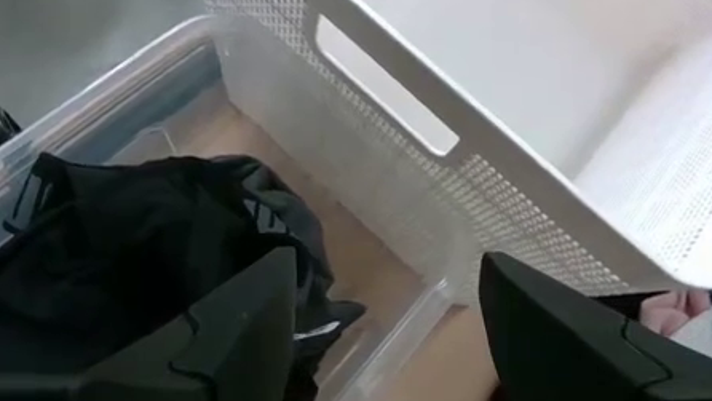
1. How far apart are the spot at 206,210 and the black cloth at 134,245 in real space, point to point?
roughly 1.2 inches
2. Can you tell how far the black cloth at 134,245 is from the camera?
roughly 7.8 inches
3. How far is the spot at 217,141 from where the picture was taken?
roughly 15.5 inches
4. Find the difference in distance from the camera, the spot at 206,210 versus the spot at 591,389.
roughly 5.7 inches
